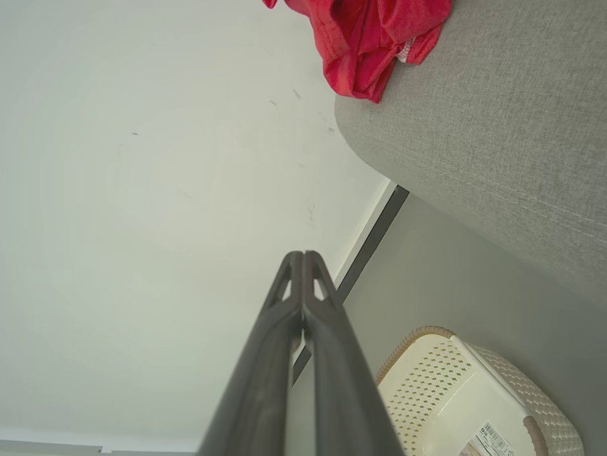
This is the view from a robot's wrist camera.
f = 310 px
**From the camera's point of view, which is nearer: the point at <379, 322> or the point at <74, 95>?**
point at <74, 95>

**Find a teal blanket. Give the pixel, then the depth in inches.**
No teal blanket in view

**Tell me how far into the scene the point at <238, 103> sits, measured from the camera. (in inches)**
23.0

